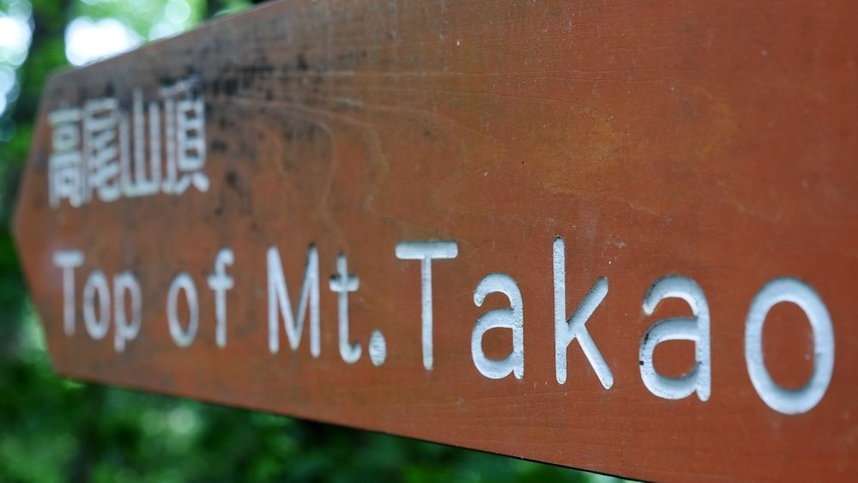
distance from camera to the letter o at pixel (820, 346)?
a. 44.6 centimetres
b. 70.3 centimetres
a. 44.6 centimetres
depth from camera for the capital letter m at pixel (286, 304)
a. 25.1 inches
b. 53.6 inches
a. 25.1 inches
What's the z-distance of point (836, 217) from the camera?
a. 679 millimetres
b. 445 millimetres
b. 445 millimetres
